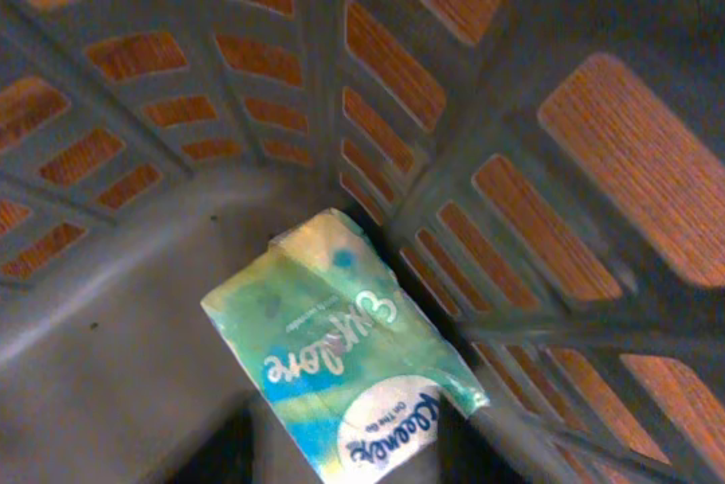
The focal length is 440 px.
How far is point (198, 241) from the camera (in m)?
0.161
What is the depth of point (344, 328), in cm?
13.2
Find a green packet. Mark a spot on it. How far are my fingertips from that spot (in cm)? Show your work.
Where the fingertips would meet: pixel (346, 397), depth ≈ 9.5 cm
Green packet: pixel (348, 360), depth ≈ 13.0 cm
Forward = object depth − fingertip depth = 13.0 − 9.5 = 3.5 cm
Right of the fingertips ≈ 0.0 cm
Down from the fingertips ≈ 0.1 cm
Distance = √(forward² + right² + down²) = √(3.5² + 0.0² + 0.1²) = 3.5 cm
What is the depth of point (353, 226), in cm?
14.5
